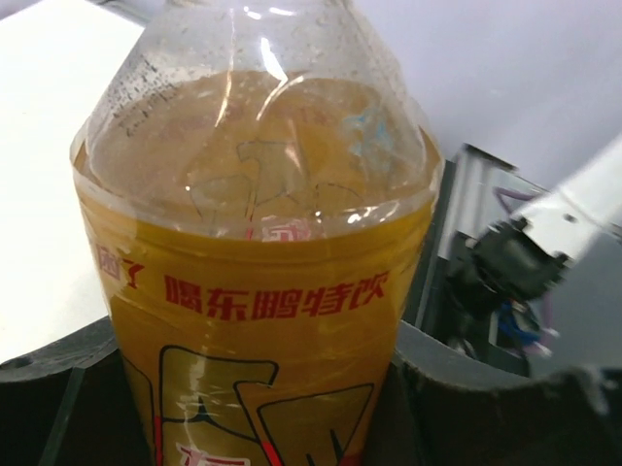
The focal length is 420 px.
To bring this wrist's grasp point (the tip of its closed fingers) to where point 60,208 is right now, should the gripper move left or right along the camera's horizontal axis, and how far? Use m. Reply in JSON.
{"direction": "left", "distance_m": 0.265}

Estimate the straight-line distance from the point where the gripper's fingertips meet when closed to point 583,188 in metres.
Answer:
0.355

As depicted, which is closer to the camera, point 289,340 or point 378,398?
point 289,340

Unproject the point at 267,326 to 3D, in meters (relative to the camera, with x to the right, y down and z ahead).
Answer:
(-0.007, 0.014, 0.062)

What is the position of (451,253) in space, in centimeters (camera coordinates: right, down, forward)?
(18.9, 2.9, 58.7)

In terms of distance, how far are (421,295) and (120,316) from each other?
0.499 m

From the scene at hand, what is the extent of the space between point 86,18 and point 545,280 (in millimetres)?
751

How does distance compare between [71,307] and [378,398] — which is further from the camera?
[71,307]

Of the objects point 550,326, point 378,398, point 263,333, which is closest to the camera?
point 263,333

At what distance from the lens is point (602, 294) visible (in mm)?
634

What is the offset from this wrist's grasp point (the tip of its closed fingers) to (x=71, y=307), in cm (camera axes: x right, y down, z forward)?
(-21.9, 5.5, 24.6)

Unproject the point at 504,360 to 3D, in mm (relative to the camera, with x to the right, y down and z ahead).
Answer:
(226, 150, 508)

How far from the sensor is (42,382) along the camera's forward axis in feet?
0.190

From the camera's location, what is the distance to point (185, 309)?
6.1cm

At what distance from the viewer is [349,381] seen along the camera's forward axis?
77 mm

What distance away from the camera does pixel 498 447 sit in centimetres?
5.4

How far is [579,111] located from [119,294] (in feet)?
2.431

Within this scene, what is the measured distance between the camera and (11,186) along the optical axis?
447 mm

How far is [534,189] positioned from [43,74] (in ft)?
2.577

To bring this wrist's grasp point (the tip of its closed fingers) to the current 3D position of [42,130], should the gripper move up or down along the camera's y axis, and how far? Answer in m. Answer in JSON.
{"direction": "up", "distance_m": 0.149}

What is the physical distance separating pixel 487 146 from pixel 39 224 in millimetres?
674

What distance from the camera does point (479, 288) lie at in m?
0.493

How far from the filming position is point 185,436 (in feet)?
0.253

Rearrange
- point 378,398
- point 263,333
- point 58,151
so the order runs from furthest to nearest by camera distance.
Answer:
point 58,151 → point 378,398 → point 263,333

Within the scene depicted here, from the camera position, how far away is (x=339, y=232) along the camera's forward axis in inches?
2.32

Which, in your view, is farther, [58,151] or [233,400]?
[58,151]

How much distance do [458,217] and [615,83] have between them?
0.887 ft
